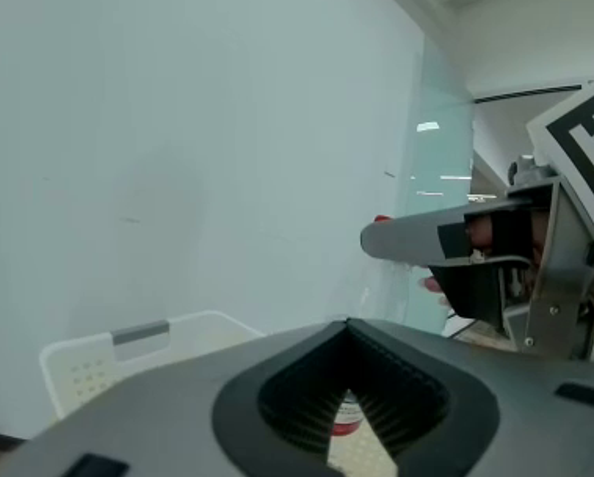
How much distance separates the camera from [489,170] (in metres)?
2.481

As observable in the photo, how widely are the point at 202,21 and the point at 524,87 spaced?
218.3 centimetres

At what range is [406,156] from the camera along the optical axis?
1.165 metres

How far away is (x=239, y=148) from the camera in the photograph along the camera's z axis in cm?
75.1

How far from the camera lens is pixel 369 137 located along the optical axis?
39.99 inches

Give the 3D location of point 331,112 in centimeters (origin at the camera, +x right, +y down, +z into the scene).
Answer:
(13.0, -52.4, 88.8)

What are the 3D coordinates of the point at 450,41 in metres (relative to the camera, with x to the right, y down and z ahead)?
(1.441, -1.929, 1.515)

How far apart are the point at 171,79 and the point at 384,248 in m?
0.788

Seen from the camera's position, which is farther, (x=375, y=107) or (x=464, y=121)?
(x=464, y=121)

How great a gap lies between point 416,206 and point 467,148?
0.853m

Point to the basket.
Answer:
[113,352]

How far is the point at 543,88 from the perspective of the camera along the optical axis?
3.135 feet

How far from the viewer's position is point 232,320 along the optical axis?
381mm

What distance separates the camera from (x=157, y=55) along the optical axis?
0.550m

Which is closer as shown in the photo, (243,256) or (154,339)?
(154,339)

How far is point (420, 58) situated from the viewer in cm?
110.1

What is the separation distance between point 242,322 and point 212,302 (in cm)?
14.4

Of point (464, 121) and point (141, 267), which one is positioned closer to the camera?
point (141, 267)
